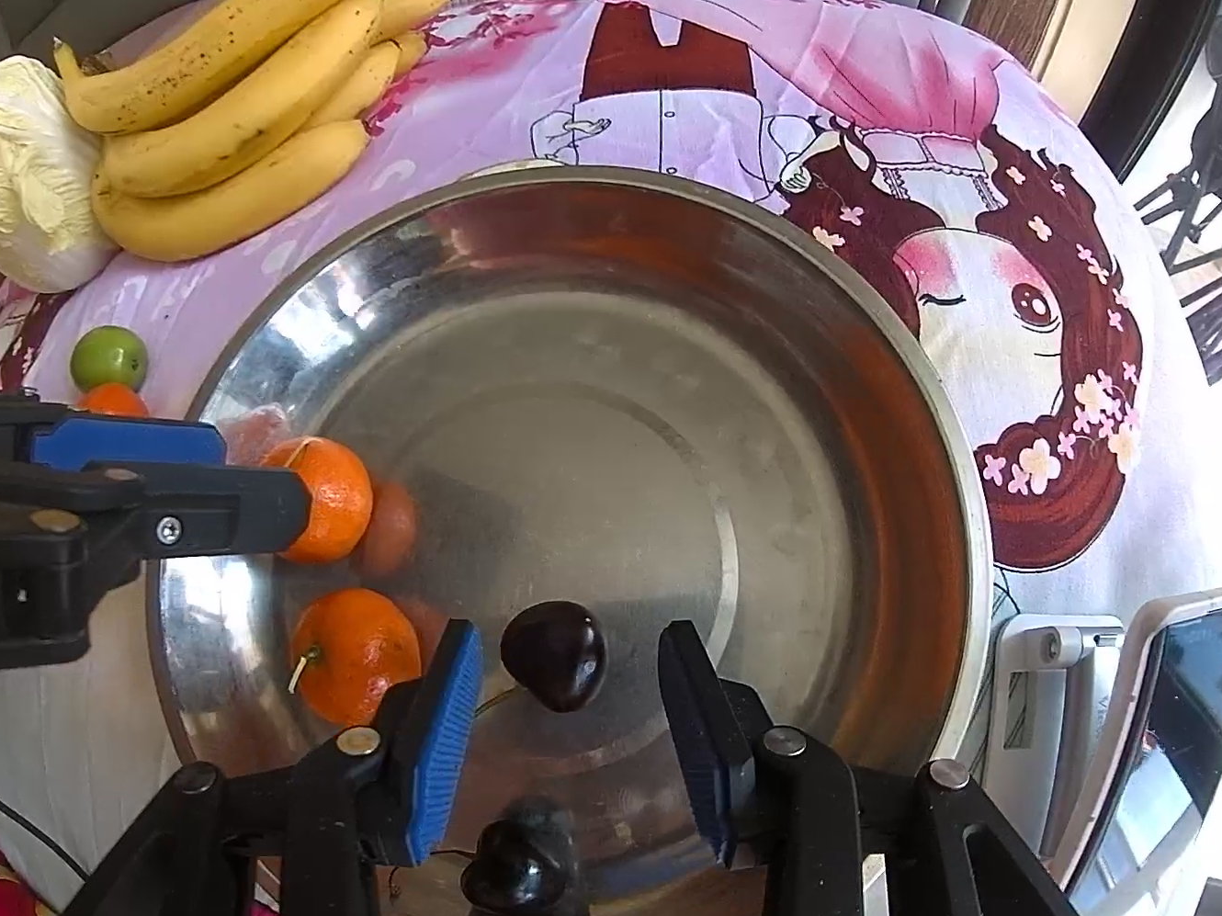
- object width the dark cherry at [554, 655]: 2.7 centimetres
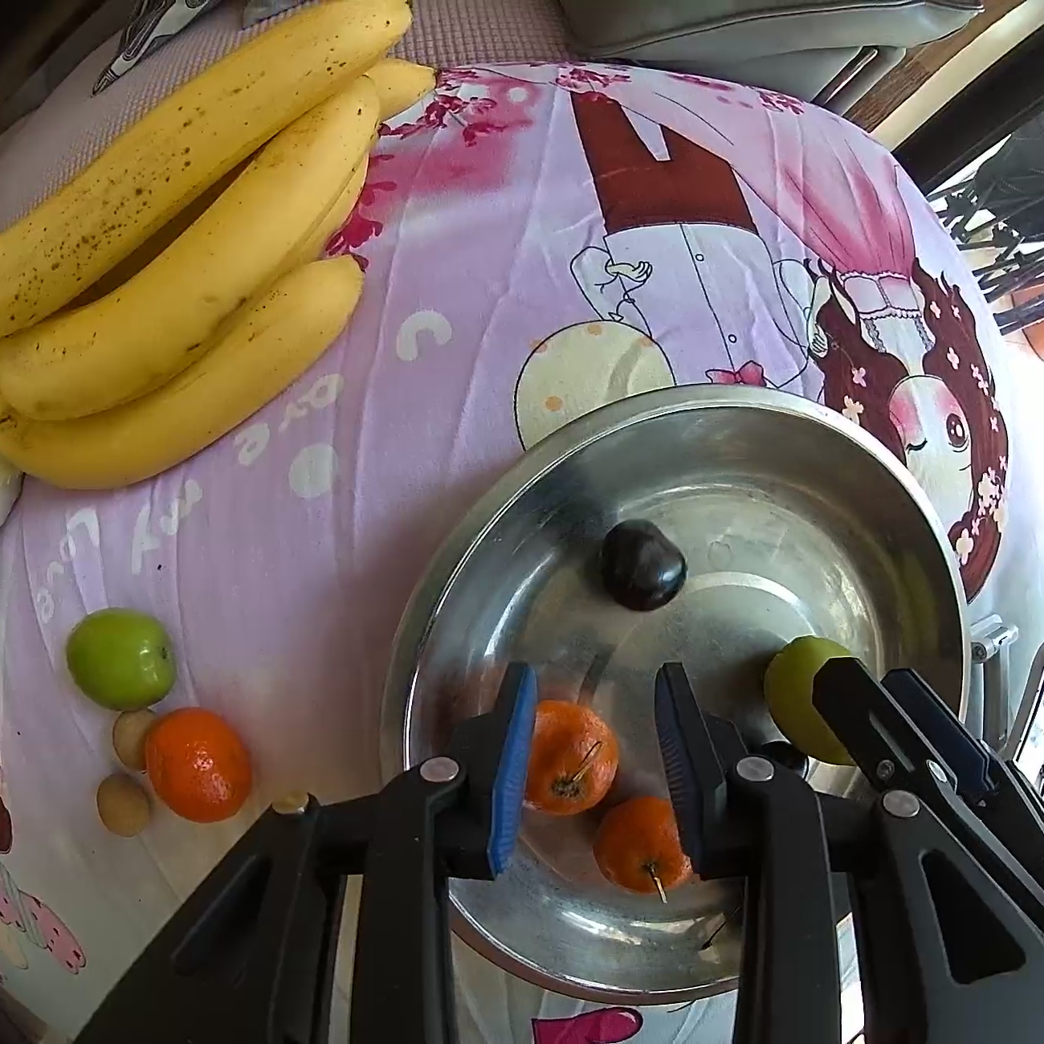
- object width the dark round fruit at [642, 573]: 3.1 centimetres
